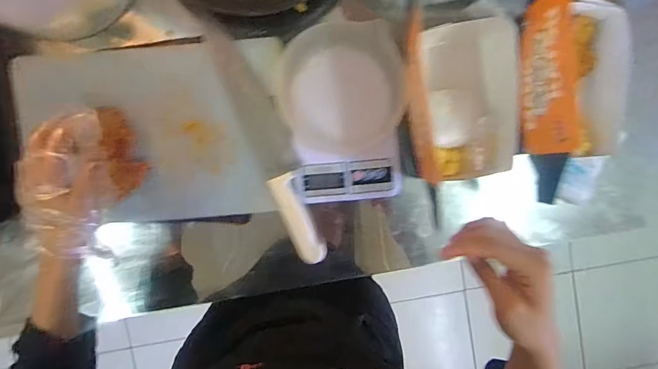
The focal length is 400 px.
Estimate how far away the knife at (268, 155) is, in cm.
52.6
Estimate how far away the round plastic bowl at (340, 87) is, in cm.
50.4
